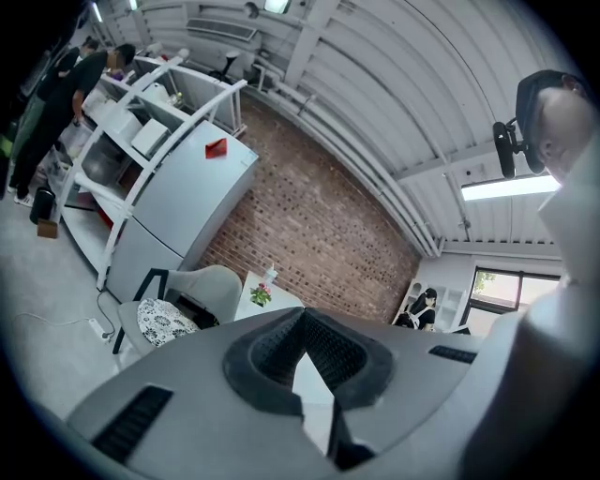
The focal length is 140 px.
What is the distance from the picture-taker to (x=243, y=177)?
0.928 metres

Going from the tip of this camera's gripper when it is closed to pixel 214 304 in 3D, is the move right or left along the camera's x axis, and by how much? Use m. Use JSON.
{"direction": "left", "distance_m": 0.526}

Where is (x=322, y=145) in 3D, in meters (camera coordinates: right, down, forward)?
(0.278, -1.293, 1.762)

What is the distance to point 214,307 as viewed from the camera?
2.316 feet

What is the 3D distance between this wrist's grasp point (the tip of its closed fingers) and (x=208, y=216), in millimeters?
935

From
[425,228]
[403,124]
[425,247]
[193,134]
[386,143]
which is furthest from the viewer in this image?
[425,247]

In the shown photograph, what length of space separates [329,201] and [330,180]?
0.955ft

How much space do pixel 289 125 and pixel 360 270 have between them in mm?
2282

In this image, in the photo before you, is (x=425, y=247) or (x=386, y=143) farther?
(x=425, y=247)

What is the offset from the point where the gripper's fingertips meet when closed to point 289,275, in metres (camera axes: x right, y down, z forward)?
(-0.158, 0.379, 1.511)

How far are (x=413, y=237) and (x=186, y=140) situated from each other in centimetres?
334.9

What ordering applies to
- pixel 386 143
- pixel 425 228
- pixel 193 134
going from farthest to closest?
pixel 425 228 → pixel 386 143 → pixel 193 134

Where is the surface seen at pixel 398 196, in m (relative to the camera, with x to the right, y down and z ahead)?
(1.335, -0.579, 1.691)

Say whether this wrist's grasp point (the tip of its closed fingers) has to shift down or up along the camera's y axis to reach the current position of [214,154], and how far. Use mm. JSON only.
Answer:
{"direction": "up", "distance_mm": 620}

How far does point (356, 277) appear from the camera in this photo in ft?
6.434

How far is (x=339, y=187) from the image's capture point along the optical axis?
1850mm

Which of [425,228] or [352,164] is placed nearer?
[352,164]

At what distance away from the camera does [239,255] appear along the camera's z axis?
1.427 metres

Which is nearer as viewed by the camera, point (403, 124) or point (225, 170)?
point (225, 170)

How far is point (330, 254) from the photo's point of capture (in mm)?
1805

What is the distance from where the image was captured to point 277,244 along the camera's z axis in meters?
1.571

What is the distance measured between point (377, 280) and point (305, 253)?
1.377 m

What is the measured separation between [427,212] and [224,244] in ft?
10.466

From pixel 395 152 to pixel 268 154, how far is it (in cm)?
167.9

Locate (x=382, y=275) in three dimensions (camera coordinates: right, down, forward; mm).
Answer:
(1342, 621, 2157)

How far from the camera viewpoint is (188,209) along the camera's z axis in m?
0.750

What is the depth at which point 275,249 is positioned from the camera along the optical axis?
5.125 ft
